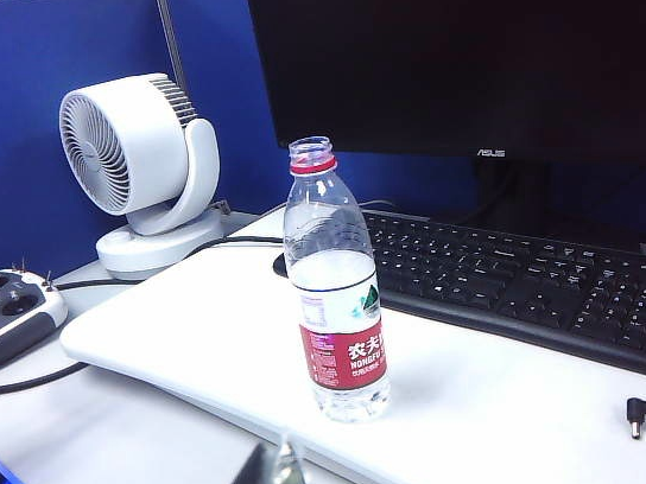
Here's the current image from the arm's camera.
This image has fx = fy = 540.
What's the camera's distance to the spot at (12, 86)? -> Approx. 81.6 centimeters.
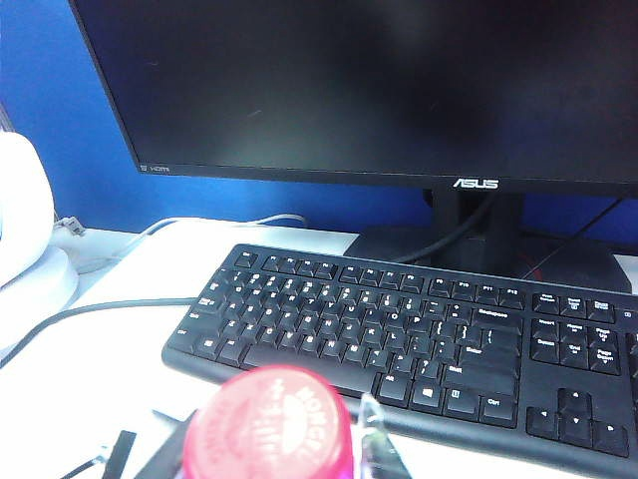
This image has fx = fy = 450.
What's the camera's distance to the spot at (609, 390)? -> Approx. 30.5 centimeters.
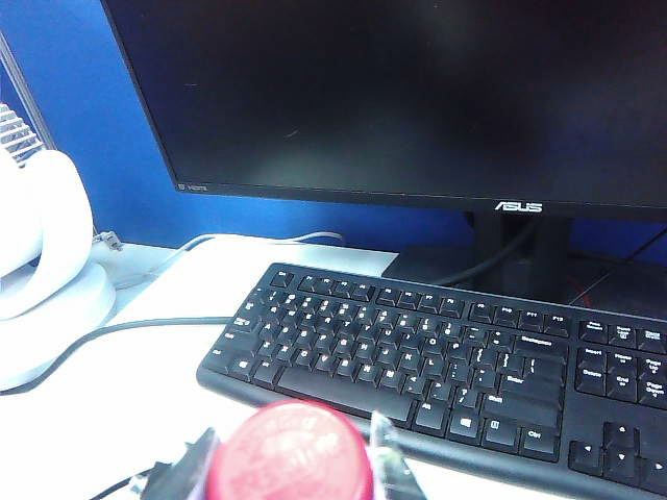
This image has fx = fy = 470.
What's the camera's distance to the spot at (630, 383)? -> Approx. 32.6 centimeters.
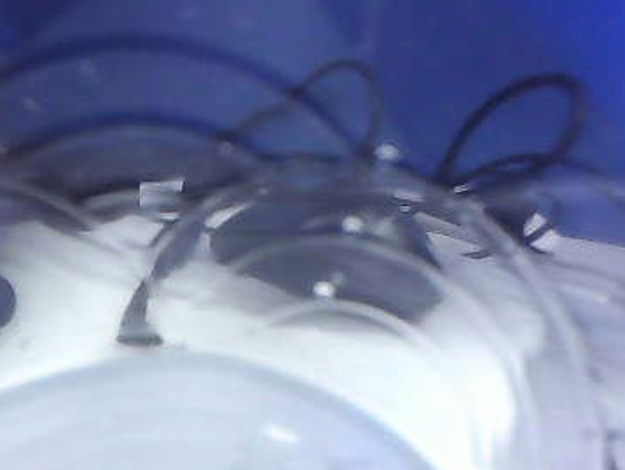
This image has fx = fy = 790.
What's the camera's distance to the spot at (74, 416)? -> Approx. 25.5 centimeters.
